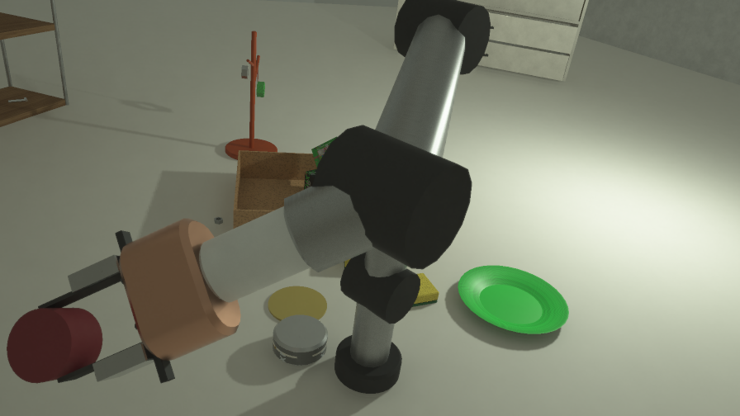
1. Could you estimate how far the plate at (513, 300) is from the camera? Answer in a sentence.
Its depth is about 105.2 cm.
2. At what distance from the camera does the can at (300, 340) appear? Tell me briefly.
About 83.8 cm from the camera.
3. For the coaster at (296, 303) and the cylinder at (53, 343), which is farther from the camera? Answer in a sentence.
It's the coaster.
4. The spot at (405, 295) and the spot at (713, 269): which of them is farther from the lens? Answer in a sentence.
That's the spot at (713, 269).
